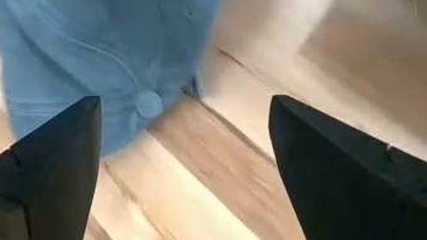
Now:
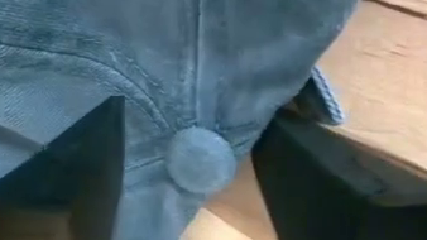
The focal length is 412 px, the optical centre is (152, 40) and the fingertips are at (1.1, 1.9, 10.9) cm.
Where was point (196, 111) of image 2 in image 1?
[151, 83]
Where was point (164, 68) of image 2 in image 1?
[141, 65]
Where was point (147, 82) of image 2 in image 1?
[133, 68]
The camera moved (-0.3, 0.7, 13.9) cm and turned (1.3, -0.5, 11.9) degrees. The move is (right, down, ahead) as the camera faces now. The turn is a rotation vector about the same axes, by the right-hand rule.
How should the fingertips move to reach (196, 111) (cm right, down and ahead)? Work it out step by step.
Same point in image 1: (151, 83)
Lens distortion: small
Without the rotation = (151, 83) rotated by (-1.3, 0.5, -11.9) degrees = (164, 91)
Parallax in x = 164 - 196 = -32 px
Pixels from centre = 164 - 152 = 12 px
Depth = (focal length * move right - pixels from centre * move ahead) / parallax = (412 * (-0.3) - 12 * 13.9) / (-32) = (-123.6 - 166.8) / (-32) = -290.4 / (-32) = 9.1 cm
Right of the camera = (x - centre x) * depth / focal length = (196 - 152) * 9.1 / 412 = 1.0 cm
Down from the camera = (y - centre y) * depth / focal length = (111 - 40) * 9.1 / 412 = 1.6 cm
From the fingertips = (right, down, depth) - fingertips = (1.0, 1.6, 9.1) - (1.1, 1.9, 10.9) = (-0.1, -0.3, -1.8) cm
Between the fingers? yes
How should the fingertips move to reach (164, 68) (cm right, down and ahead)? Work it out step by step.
Same point in image 1: (141, 65)
Lens distortion: too large to triangulate
Depth: about 9.4 cm
Right of the camera = (x - centre x) * depth / focal length = (164 - 152) * 9.4 / 412 = 0.3 cm
Down from the camera = (y - centre y) * depth / focal length = (68 - 40) * 9.4 / 412 = 0.6 cm
From the fingertips = (right, down, depth) - fingertips = (0.3, 0.6, 9.4) - (1.1, 1.9, 10.9) = (-0.8, -1.3, -1.5) cm
Between the fingers? maybe
